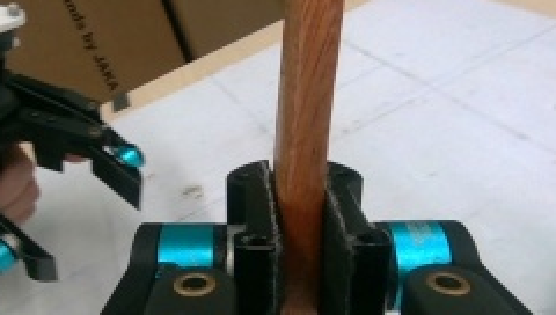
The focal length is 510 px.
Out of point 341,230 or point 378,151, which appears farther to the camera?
point 378,151

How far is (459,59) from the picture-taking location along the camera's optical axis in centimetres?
43.3

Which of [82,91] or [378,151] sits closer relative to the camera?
[378,151]

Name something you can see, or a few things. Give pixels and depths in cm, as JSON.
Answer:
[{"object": "reddish shaft", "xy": [309, 82], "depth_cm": 8.4}]

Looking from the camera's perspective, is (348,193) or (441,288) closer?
(441,288)

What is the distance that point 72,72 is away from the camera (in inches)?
72.37

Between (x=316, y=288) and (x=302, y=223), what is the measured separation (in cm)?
1.3

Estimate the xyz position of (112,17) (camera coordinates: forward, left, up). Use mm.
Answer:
(1819, 605, 510)

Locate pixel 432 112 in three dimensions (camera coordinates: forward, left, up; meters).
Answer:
(0.384, -0.113, 0.033)

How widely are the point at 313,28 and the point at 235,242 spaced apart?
1.48 inches

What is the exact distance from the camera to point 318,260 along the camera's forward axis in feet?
0.307

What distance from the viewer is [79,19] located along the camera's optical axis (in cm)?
177.2

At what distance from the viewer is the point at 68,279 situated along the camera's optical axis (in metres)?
0.342

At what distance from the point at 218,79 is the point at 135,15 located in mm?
1479

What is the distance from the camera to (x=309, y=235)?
0.092 meters

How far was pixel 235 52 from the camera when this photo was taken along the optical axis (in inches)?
23.95

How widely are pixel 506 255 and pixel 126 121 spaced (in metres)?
0.375

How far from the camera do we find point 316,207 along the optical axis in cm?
9.0
